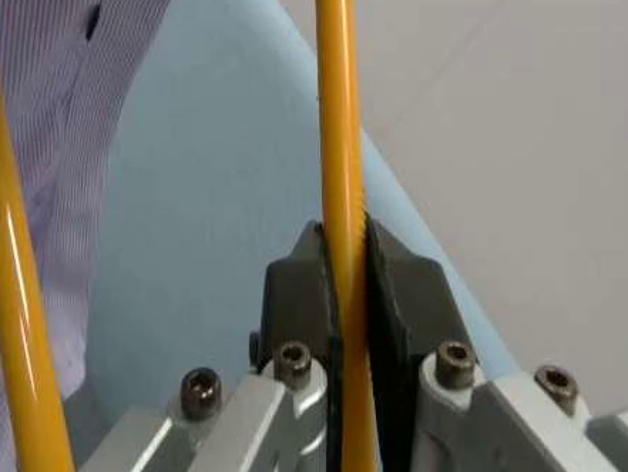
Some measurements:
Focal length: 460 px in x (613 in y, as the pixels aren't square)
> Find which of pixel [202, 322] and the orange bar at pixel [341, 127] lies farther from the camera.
pixel [202, 322]
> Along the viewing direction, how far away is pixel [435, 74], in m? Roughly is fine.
roughly 0.60 m
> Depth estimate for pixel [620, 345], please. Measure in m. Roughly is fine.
roughly 0.52 m
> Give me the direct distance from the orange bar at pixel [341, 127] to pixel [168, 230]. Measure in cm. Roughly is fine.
roughly 43 cm
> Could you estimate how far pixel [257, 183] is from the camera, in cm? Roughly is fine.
roughly 52 cm
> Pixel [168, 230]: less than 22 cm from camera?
no
